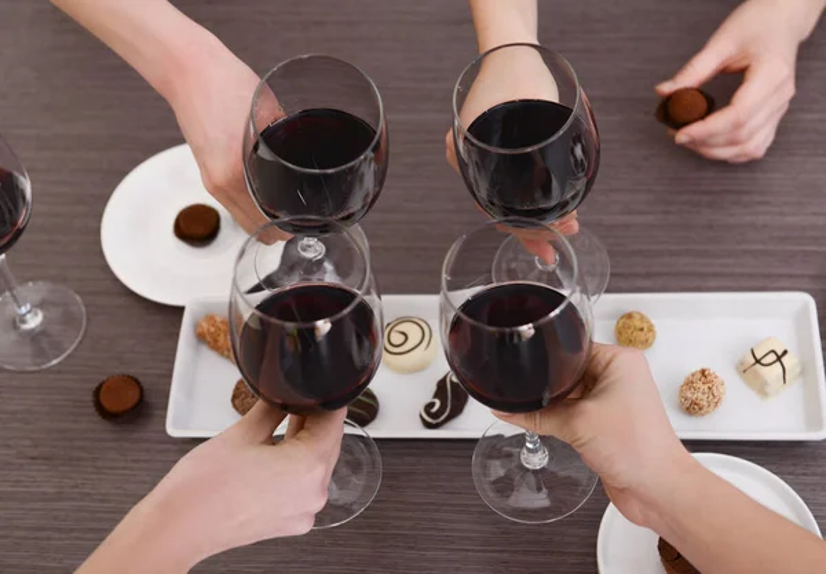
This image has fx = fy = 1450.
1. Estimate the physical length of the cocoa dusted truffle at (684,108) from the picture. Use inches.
1.6
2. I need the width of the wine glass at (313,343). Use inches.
3.1
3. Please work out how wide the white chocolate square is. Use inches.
1.4
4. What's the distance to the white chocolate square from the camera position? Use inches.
35.2
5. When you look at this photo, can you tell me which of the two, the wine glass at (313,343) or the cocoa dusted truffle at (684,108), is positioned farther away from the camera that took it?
cocoa dusted truffle
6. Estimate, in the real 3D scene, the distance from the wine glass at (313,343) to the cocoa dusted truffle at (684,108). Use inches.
14.6
